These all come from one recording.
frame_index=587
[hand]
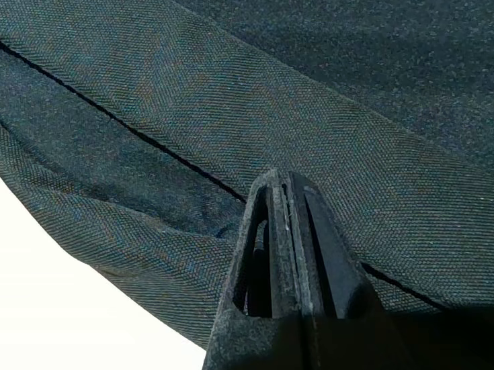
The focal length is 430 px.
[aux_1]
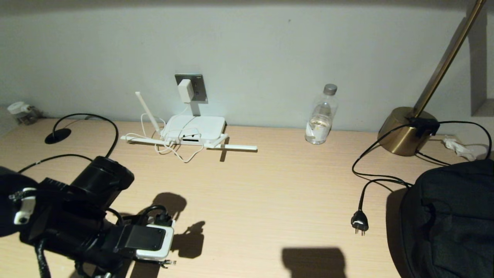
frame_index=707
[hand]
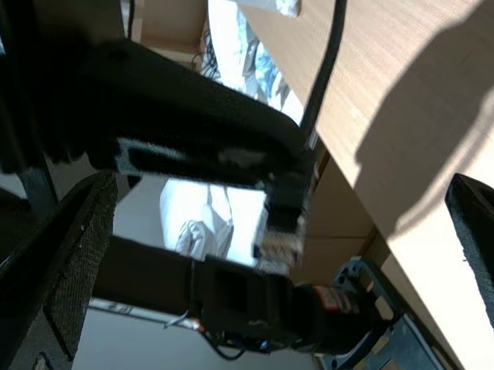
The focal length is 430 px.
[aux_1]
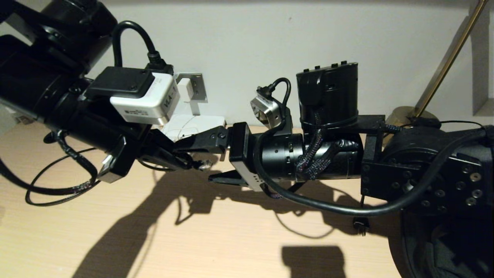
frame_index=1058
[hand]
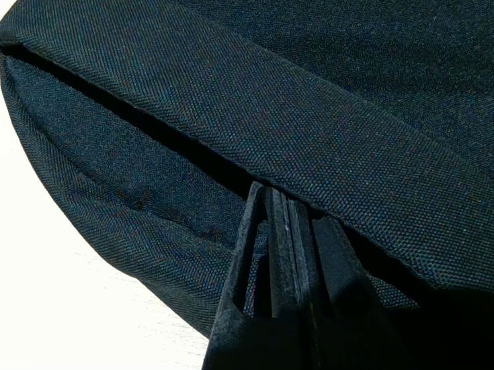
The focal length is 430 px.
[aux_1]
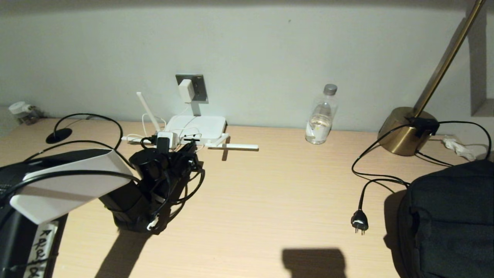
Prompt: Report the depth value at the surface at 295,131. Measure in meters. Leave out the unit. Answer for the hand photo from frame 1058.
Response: 0.109

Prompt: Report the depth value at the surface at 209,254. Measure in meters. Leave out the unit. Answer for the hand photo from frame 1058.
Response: 0.139

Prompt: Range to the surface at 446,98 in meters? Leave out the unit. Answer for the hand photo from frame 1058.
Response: 0.157

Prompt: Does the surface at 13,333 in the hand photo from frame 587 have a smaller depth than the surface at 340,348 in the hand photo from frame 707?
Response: Yes.

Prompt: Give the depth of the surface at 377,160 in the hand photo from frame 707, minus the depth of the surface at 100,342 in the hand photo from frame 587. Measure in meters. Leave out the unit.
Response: 0.218

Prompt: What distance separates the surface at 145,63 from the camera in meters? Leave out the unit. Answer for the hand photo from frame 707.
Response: 0.143

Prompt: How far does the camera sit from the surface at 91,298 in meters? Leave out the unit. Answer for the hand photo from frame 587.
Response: 0.211

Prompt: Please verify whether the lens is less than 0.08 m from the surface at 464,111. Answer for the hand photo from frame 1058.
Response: No.

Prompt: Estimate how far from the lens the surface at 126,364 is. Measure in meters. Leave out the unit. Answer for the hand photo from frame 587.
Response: 0.191

